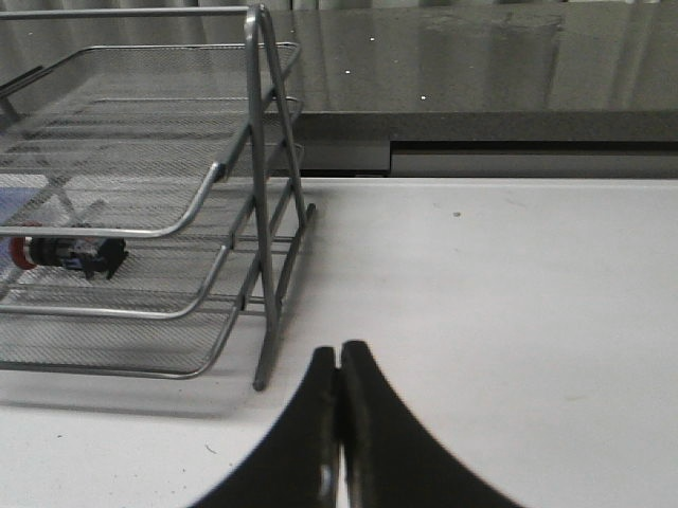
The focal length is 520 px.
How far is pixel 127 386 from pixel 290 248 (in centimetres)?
20.1

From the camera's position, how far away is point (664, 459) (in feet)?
1.169

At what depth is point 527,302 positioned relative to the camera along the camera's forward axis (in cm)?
49.1

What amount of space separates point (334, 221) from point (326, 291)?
12.7 centimetres

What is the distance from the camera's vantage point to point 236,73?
0.590 meters

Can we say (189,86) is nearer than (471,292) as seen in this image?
No

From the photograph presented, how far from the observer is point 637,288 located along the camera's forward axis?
19.64 inches

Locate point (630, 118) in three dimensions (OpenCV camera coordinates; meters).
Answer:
(0.342, -0.143, 0.609)

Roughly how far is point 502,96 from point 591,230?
20.4cm

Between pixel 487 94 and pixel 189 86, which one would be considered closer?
pixel 189 86

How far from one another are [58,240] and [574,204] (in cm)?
54.3

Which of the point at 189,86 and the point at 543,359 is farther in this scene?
the point at 189,86

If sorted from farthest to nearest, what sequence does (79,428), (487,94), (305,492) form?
(487,94), (79,428), (305,492)

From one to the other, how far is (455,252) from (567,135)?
0.217 metres

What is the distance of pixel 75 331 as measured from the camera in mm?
481

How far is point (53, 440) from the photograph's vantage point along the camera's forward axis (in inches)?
15.54

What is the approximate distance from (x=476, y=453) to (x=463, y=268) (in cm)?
21.1

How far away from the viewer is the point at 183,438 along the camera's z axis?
1.280 ft

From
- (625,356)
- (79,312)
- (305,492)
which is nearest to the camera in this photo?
(305,492)

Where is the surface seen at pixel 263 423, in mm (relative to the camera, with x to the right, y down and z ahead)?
(-55, 138, 397)

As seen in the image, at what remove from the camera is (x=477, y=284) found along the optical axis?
0.517m

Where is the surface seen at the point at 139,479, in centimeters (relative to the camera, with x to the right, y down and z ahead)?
(-13.6, 16.5, 36.5)

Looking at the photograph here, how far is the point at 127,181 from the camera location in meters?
0.399
